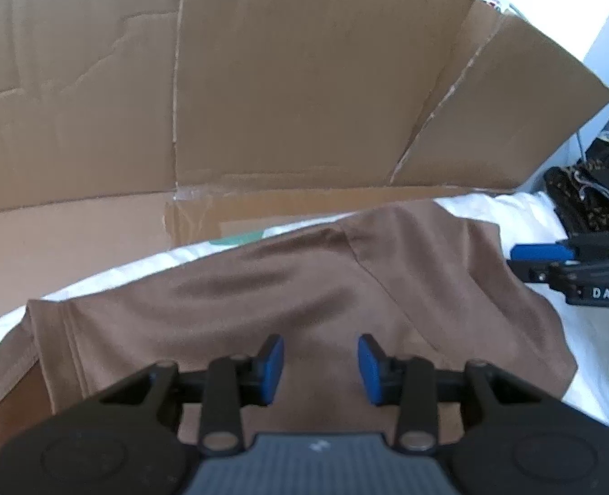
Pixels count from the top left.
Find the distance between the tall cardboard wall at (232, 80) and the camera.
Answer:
0.207 m.
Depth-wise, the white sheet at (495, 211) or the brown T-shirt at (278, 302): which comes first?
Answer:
The brown T-shirt.
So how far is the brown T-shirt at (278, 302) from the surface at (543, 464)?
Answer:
0.159 m.
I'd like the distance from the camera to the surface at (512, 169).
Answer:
0.342 m.
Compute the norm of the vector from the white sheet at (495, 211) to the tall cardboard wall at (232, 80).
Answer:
0.277 m.
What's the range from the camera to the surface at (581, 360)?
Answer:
0.218 m.
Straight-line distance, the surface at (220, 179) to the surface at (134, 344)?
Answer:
0.155 m.
